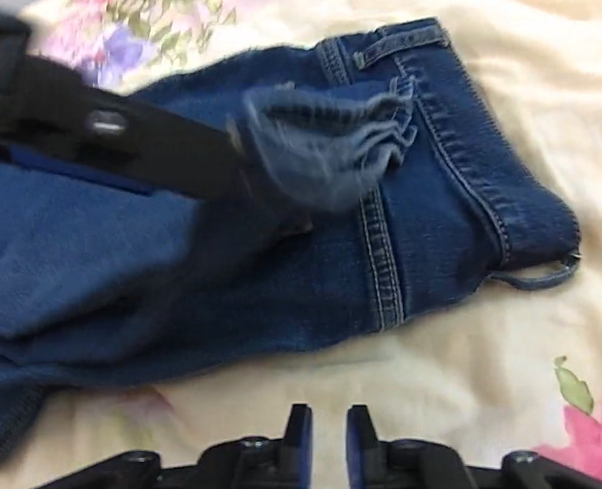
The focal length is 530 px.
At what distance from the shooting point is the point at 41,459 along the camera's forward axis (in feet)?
0.800

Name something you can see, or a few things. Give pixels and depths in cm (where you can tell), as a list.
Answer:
- bunched hem (335, 145)
- floral bedspread (585, 45): 31.2 cm
- blue jeans (206, 253)

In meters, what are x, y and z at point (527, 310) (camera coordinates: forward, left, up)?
(0.223, -0.101, -0.028)

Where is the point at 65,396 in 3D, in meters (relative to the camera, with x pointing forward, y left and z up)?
(0.264, 0.129, -0.080)

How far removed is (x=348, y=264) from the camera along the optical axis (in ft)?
0.782

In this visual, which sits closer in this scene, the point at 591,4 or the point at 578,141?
the point at 578,141

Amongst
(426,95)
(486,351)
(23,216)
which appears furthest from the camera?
(23,216)

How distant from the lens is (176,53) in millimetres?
457

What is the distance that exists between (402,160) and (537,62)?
0.139 m

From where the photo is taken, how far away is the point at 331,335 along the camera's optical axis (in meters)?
0.239

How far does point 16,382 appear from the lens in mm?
249

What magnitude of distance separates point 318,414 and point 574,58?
0.896 feet

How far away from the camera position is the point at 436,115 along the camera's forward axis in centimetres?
29.7

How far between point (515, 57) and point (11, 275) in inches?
14.03

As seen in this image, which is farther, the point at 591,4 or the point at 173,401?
the point at 591,4

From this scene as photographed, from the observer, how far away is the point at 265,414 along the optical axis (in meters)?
0.229

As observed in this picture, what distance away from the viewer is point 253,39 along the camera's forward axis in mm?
424

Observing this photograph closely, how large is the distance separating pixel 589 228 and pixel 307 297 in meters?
0.141
